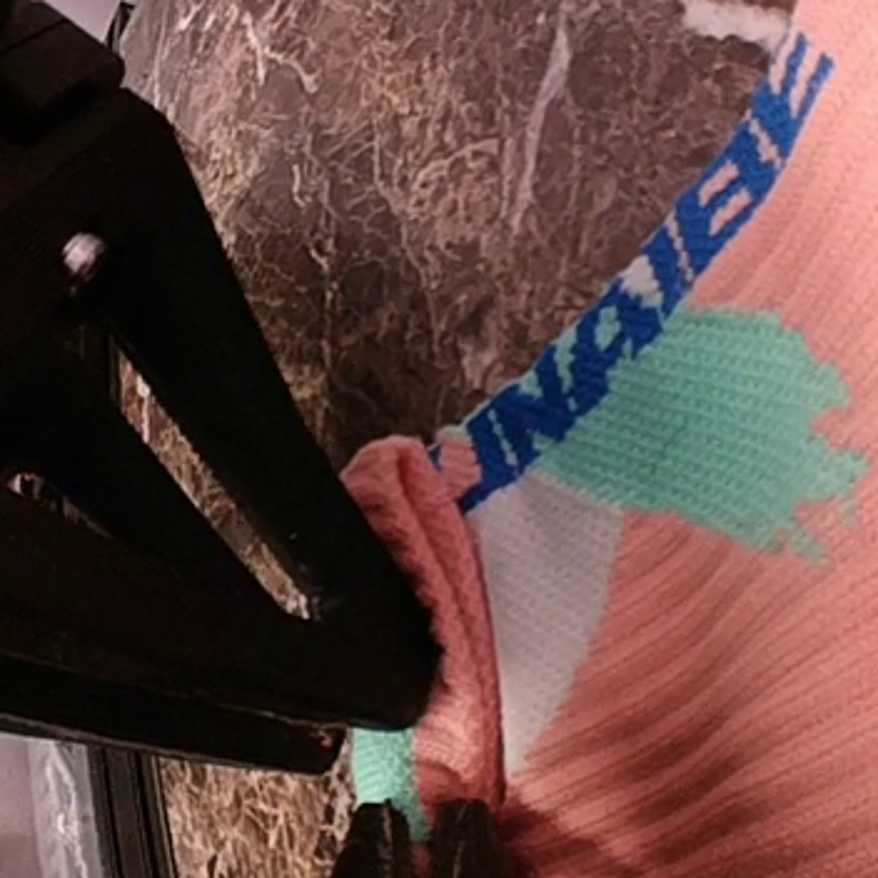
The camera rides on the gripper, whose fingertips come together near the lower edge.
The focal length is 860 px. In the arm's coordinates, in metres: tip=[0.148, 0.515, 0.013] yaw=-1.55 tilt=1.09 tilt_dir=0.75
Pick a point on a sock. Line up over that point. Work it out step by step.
Sock: at (829, 577)
Where the gripper would land: (423, 839)
Offset right in the picture ≈ 0.051 m
Offset up in the picture ≈ 0.028 m
Picture right, in the arm's axes = (cos(yaw), sin(yaw)) = (cos(-1.55), sin(-1.55)) = (0.021, -1.000)
Picture up, in the arm's axes = (-sin(yaw), cos(yaw)) = (1.000, 0.021)
Move = offset right × picture right + offset up × picture up = 0.051 × (0.021, -1.000) + 0.028 × (1.000, 0.021) = (0.029, -0.050) m
Target = tip + move = (0.148, 0.515) + (0.029, -0.050) = (0.177, 0.465) m
Length of the move = √(0.029² + (-0.050)²) = 0.058 m
Lined up before moving (within 0.02 m)? 0.058 ≥ 0.02, so no
